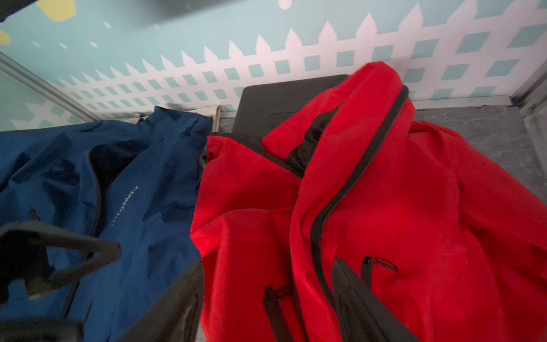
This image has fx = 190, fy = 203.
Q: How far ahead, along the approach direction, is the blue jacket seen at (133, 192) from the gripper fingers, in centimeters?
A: Still 27.8 centimeters.
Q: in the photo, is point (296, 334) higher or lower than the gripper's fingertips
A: Point (296, 334) is lower in the photo.
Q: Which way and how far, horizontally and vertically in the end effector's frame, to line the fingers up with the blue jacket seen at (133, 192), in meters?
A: Go 0.294 meters left and 0.144 meters down.
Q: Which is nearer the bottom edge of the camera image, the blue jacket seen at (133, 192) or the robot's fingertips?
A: The robot's fingertips are nearer the bottom of the camera image than the blue jacket seen at (133, 192).
